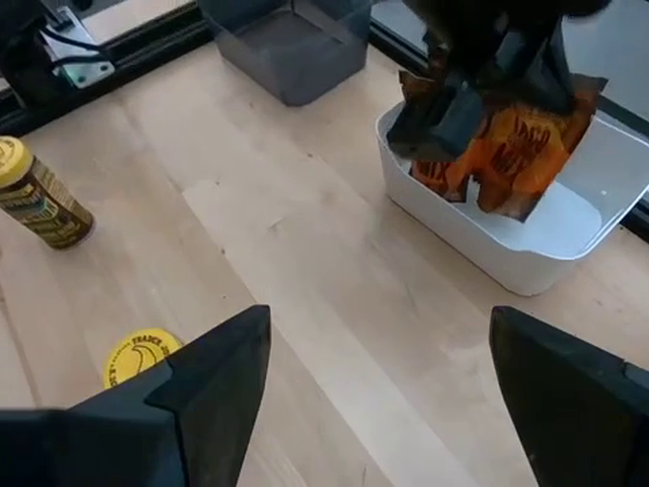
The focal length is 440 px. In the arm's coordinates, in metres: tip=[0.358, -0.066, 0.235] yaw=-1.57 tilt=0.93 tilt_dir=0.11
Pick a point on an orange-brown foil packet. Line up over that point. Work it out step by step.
Orange-brown foil packet: pixel (518, 153)
Spot straight below the gripper: (403, 448)
Offset right in the image ~ 0.104 m
Offset up in the image ~ 0.193 m
Image right, in the arm's axes = (cos(yaw), sin(yaw)) = (cos(-1.57), sin(-1.57)) = (0.001, -1.000)
Image up, in the arm's axes = (-sin(yaw), cos(yaw)) = (1.000, 0.001)
Move = offset right * image right + offset up * image up = 0.104 * (0.001, -1.000) + 0.193 * (1.000, 0.001) = (0.193, -0.104) m
New position = tip + move = (0.358, -0.066) + (0.193, -0.104) = (0.551, -0.170) m
Length of the move = sqrt(0.193**2 + (-0.104)**2) = 0.219 m
Already lined up (within 0.02 m)? 0.219 >= 0.02, so no
